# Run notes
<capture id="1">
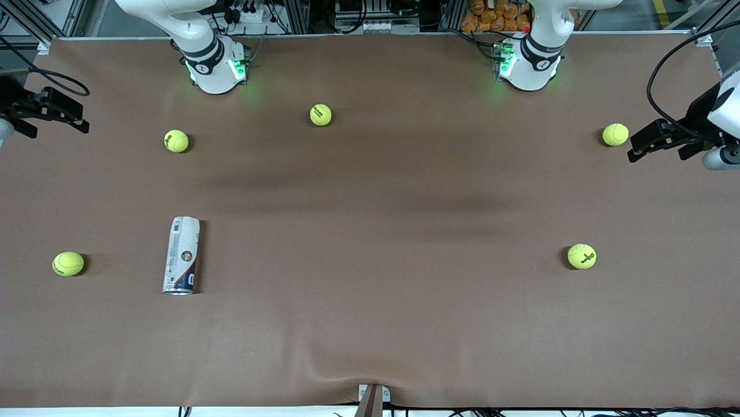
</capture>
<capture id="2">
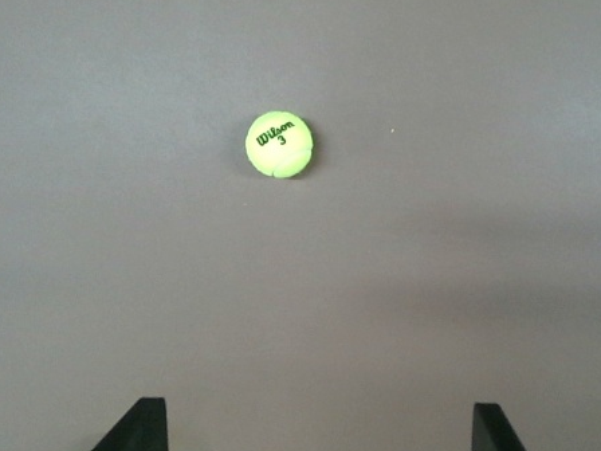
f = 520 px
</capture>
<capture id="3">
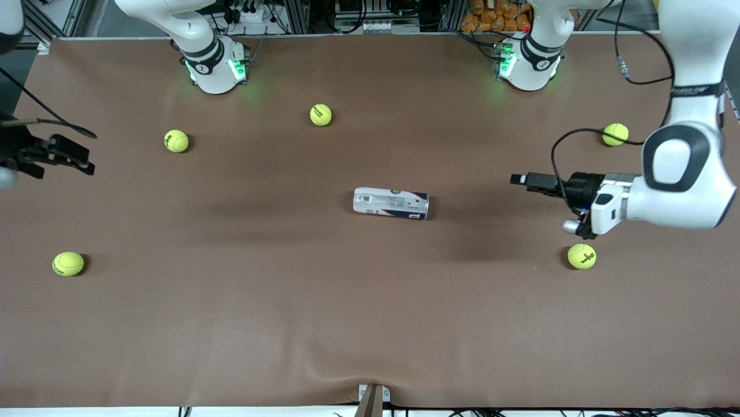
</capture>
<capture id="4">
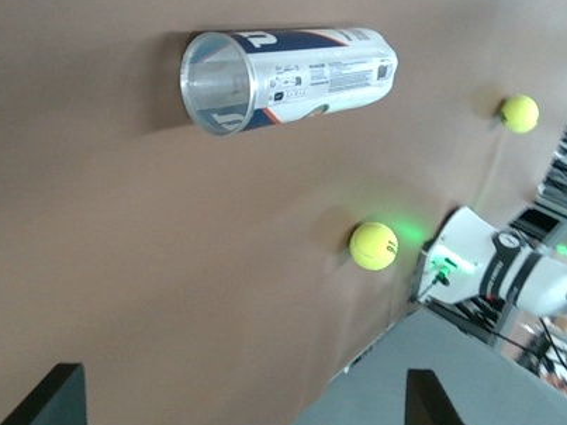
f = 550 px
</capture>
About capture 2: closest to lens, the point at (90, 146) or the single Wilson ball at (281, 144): single Wilson ball at (281, 144)
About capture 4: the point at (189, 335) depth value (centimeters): 59.0
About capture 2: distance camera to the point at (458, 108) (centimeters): 56.1
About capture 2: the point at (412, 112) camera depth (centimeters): 56.6
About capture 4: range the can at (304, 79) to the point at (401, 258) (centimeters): 63.9
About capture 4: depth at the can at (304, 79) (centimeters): 41.7
